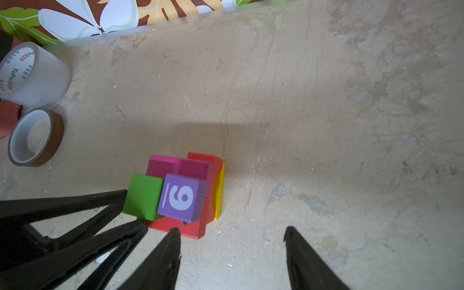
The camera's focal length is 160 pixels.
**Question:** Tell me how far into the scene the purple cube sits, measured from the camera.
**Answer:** 123 mm.

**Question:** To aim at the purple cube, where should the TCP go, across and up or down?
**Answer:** Left by 35 mm; up by 1 mm.

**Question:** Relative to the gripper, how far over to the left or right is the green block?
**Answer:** Left by 68 mm.

